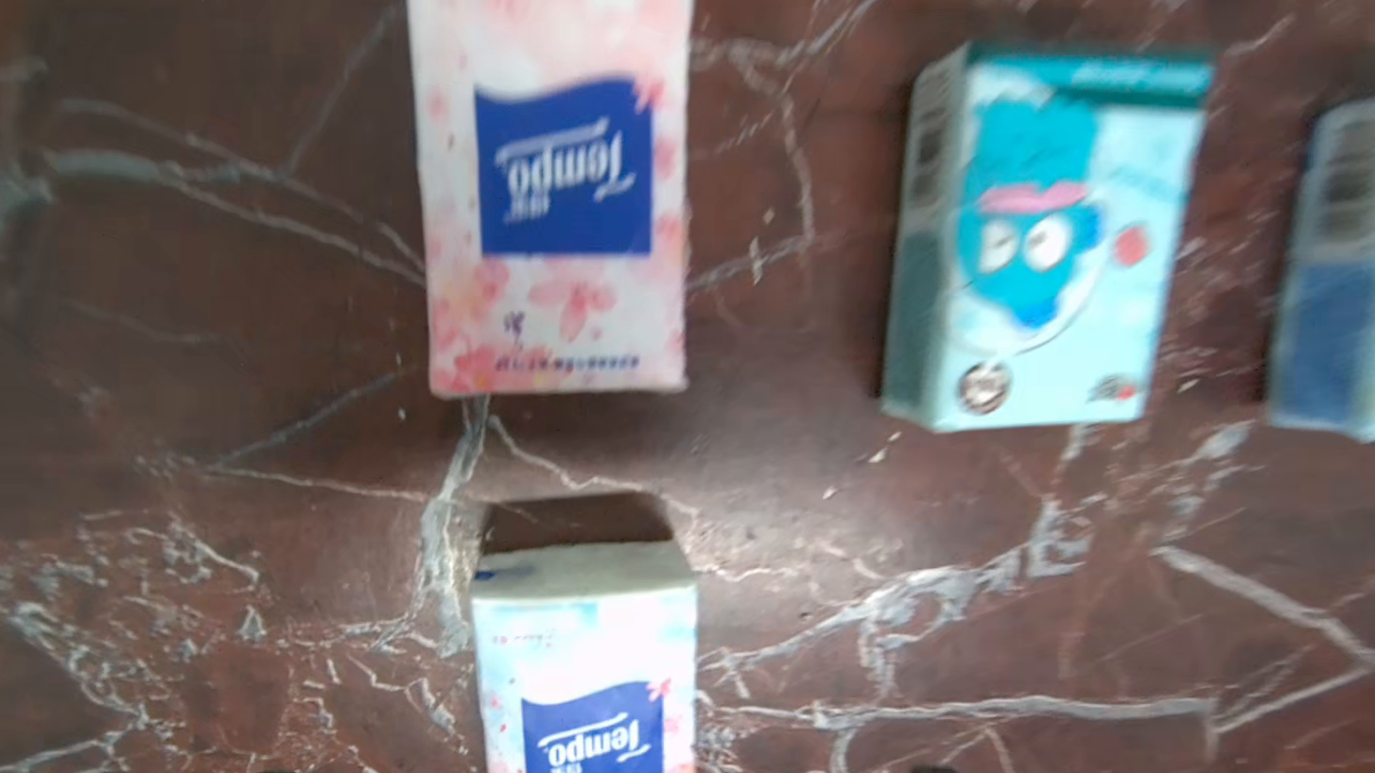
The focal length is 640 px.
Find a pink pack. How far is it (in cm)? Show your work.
Location: (549, 40)
Edge pixels: (419, 169), (685, 169)
Span in pixels = 685 − 419 = 266 px
Real span ≈ 5.0 cm
Distance from the camera = focal length × real span / span in pixels = 640 × 5.0 / 266 = 12.0 cm
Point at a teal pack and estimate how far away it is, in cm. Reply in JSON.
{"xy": [1048, 142], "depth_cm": 12.7}
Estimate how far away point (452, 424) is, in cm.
15.7
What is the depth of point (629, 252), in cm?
12.3
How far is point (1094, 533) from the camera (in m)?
0.182
